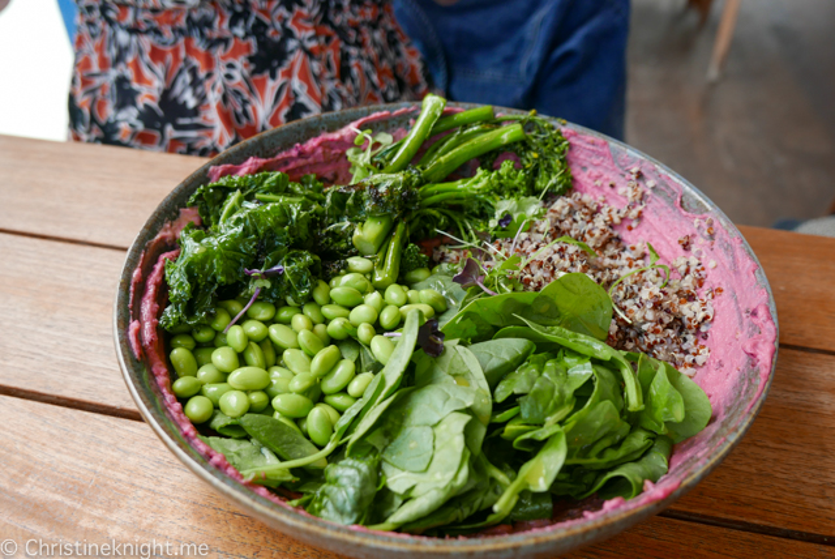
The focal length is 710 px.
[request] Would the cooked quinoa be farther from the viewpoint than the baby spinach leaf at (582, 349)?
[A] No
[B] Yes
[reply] B
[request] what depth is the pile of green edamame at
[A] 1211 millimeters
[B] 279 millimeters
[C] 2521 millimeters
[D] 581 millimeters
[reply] B
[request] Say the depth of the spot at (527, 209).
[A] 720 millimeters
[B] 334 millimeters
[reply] B
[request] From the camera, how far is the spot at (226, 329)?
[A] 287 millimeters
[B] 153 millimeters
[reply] A
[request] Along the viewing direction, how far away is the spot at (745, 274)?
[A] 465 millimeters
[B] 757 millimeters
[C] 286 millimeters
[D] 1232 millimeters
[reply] C
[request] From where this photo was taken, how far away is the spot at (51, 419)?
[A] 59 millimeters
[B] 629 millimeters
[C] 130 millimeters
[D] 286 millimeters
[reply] D
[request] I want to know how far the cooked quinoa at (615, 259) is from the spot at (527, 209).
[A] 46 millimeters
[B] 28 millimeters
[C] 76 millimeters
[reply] A
